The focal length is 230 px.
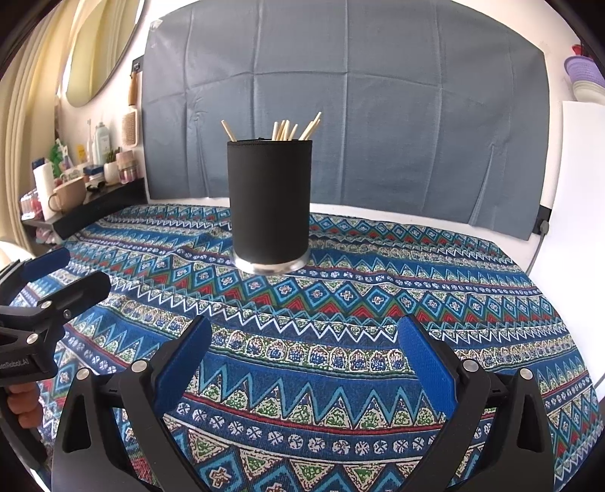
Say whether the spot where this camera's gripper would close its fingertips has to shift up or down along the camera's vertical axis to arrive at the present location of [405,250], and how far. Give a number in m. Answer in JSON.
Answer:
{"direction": "up", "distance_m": 0.040}

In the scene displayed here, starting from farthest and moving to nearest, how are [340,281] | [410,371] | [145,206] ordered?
1. [145,206]
2. [340,281]
3. [410,371]

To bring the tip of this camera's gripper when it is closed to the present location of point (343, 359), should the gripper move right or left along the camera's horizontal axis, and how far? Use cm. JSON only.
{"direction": "right", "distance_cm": 3.5}

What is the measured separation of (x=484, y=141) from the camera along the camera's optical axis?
37.0 centimetres

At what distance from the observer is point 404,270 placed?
12.48 inches

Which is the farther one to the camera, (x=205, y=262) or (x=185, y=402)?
(x=205, y=262)

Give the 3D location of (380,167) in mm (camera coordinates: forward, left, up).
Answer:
(464, -170, 185)

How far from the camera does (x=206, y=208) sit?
0.499 metres

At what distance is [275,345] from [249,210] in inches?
6.17

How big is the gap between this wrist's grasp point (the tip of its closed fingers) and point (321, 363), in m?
0.082

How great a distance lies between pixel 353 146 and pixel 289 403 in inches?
18.57

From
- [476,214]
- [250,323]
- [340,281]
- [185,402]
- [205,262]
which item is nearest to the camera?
[185,402]

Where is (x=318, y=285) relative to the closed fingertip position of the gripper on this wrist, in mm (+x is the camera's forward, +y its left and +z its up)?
(154, -19, -4)

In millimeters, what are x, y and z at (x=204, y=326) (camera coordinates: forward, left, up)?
(99, 46, -35)

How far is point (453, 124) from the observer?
0.376 m

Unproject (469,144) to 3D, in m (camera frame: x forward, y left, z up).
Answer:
(0.387, -0.382, 0.245)

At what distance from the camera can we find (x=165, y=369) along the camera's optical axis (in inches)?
2.44

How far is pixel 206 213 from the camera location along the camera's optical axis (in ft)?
1.558

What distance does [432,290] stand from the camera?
27.5cm

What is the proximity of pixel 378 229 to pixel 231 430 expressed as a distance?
399 mm

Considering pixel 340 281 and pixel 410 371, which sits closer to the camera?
pixel 410 371

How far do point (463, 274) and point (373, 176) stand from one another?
0.930 ft

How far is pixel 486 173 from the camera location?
15.92 inches

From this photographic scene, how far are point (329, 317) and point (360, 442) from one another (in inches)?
5.20

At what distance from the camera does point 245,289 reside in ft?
0.883

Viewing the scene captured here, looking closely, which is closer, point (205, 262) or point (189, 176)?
point (205, 262)

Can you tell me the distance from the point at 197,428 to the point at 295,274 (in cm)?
21.7
